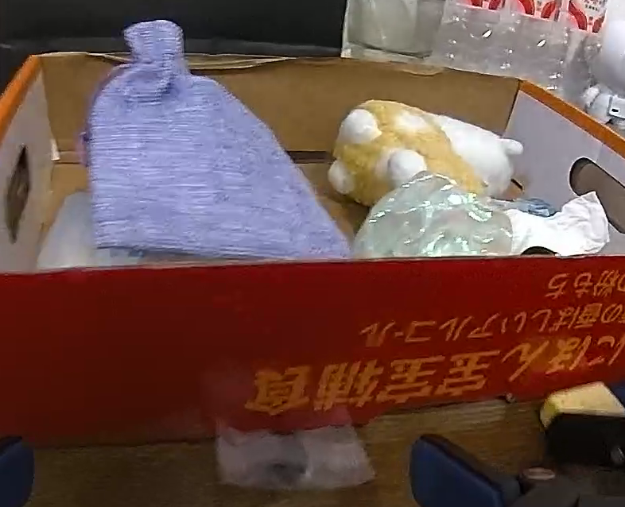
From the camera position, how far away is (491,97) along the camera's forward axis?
1.315 feet

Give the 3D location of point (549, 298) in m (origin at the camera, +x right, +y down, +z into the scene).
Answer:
(0.078, 0.013, 0.185)

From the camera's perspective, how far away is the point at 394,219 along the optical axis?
0.211 metres

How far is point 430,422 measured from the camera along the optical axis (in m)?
0.205

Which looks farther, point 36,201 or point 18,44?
point 18,44

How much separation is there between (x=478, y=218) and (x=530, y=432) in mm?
82

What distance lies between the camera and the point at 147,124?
0.654 feet

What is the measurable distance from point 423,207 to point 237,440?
105 mm

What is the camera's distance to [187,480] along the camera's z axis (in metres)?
0.170

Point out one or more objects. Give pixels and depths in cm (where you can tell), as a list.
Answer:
- red cardboard box [147,350]: 15.4 cm
- purple pouch [195,168]: 19.4 cm
- small clear packet [290,454]

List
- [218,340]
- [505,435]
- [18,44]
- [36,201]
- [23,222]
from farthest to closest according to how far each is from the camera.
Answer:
[18,44]
[36,201]
[23,222]
[505,435]
[218,340]

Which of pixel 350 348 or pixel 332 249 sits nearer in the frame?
pixel 350 348

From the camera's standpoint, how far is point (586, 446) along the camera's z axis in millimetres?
182

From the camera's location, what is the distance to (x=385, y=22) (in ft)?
1.713

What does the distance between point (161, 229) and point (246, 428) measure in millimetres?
68

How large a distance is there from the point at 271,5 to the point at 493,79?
0.165 m

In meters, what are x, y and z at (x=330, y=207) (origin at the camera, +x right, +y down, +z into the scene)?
(0.010, -0.026, 0.334)

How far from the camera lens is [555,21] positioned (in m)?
0.520
